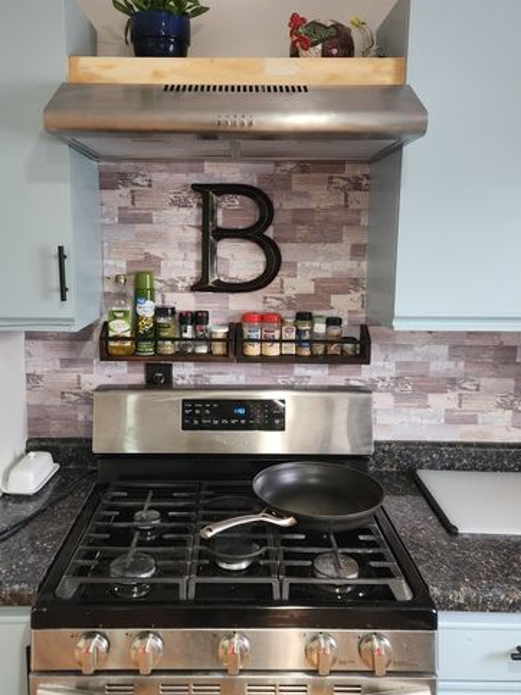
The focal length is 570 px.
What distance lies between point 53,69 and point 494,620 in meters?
1.55

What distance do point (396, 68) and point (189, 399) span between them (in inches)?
40.3

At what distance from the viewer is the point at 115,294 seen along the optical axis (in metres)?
1.71

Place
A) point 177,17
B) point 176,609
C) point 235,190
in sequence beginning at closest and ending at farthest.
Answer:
point 176,609, point 177,17, point 235,190

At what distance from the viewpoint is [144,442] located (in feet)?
5.45

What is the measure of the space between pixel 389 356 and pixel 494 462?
46cm

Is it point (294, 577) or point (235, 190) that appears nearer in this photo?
point (294, 577)

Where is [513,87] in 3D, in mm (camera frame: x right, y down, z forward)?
(595, -615, 1342)

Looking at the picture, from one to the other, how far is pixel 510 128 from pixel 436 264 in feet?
1.17

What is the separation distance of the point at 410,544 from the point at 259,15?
149cm

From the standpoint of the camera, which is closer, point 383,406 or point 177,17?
point 177,17

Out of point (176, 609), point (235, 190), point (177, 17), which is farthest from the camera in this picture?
point (235, 190)

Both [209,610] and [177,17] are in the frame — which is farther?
[177,17]

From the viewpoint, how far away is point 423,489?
1646 millimetres

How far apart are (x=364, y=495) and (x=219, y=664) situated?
593 millimetres

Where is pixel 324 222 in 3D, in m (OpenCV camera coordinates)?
(0.19, -0.37, 1.69)

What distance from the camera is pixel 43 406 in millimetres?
1749

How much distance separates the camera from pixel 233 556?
126 cm

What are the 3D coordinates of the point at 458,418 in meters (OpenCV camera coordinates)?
(0.61, 0.22, 1.80)

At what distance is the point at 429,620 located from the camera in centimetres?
114

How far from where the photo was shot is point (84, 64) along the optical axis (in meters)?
1.30

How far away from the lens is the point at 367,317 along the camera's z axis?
67.7 inches

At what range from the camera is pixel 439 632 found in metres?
1.22
